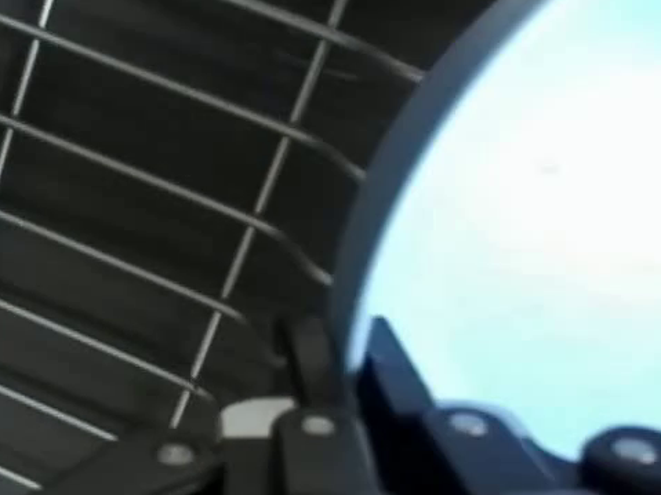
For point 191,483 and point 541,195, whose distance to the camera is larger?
point 541,195
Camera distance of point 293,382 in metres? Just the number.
0.149
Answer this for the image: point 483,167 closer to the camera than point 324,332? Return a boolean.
false
